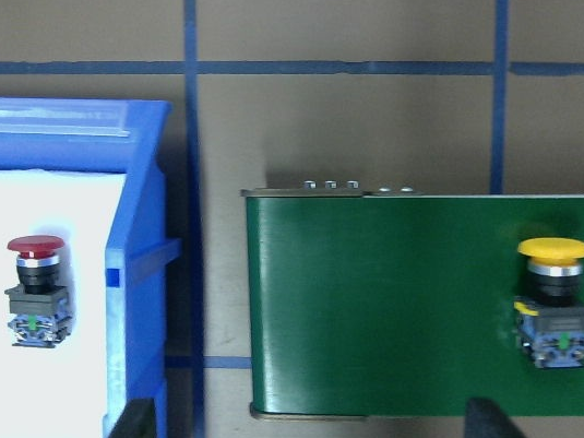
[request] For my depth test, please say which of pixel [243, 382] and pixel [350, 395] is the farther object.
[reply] pixel [243, 382]
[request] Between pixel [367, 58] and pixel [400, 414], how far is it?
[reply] 10.3 inches
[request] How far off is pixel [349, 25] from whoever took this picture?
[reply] 15.4 inches
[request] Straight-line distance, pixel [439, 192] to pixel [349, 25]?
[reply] 5.8 inches
